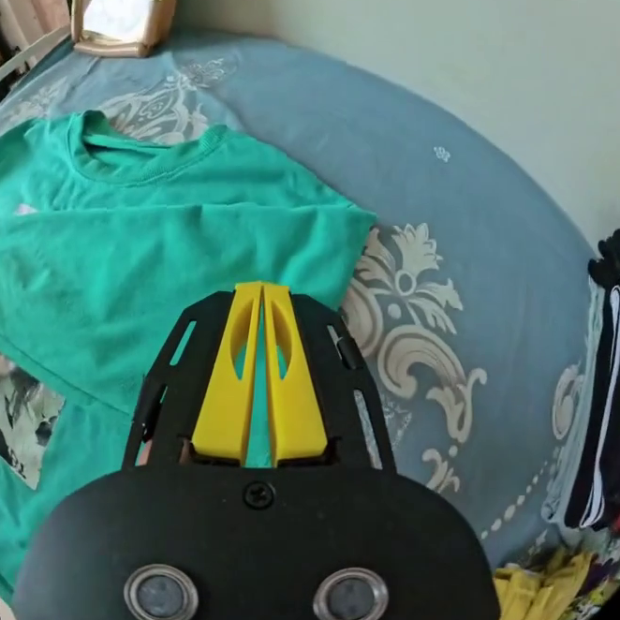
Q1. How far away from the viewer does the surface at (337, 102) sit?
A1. 28.0 centimetres

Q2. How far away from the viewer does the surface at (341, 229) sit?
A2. 21.5 centimetres

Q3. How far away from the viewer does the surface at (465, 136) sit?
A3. 30.3 centimetres

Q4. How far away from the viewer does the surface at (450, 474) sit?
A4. 19.8 centimetres

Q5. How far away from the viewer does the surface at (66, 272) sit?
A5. 16.8 centimetres

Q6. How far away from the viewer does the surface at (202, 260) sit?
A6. 19.3 centimetres

